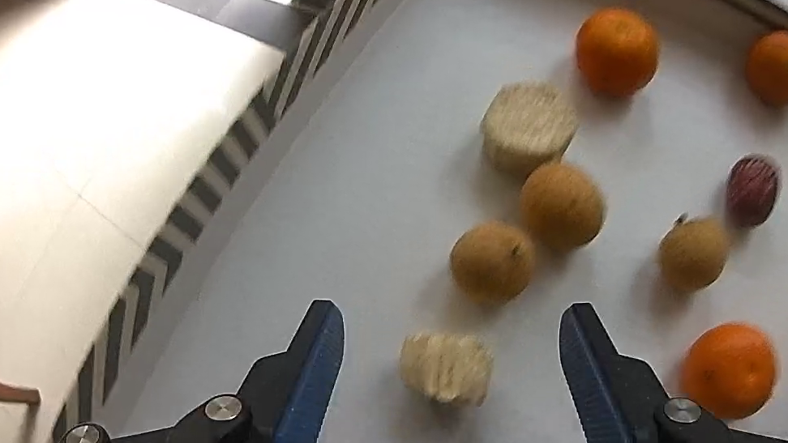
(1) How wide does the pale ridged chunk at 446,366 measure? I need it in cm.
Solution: 2.5 centimetres
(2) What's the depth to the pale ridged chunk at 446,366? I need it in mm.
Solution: 127 millimetres
